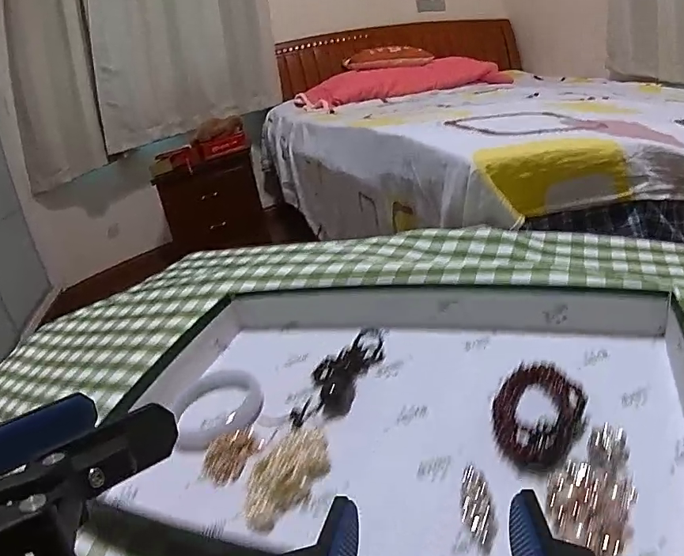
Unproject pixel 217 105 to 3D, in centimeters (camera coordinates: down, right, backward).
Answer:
(-88.3, -64.3, -228.8)

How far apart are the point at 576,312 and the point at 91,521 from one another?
32.8 cm

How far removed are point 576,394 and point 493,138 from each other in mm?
476

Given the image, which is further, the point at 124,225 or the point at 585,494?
the point at 124,225

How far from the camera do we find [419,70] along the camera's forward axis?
206.0 centimetres

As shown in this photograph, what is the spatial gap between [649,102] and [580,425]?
1248 mm

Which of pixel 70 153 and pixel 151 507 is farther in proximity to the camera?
pixel 70 153

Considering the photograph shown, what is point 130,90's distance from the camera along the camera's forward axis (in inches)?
82.31

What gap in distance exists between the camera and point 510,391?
24.3cm

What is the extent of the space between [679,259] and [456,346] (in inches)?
11.27

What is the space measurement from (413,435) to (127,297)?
1.483 feet

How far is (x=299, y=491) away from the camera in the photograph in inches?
8.52

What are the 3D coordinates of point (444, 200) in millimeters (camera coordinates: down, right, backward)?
(-100, 125, -601)

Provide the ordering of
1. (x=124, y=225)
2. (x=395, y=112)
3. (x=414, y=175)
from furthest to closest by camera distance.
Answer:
(x=124, y=225), (x=395, y=112), (x=414, y=175)

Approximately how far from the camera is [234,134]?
2.149 m

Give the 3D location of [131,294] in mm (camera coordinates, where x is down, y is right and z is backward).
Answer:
(8, -265, -571)

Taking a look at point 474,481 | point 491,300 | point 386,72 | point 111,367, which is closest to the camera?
point 474,481

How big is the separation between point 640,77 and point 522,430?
81.74 inches

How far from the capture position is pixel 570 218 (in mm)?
550

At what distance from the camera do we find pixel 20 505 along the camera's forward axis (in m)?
0.077

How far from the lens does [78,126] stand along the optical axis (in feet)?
6.768

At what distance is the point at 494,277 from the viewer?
36.0cm

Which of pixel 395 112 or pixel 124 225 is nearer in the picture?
pixel 395 112
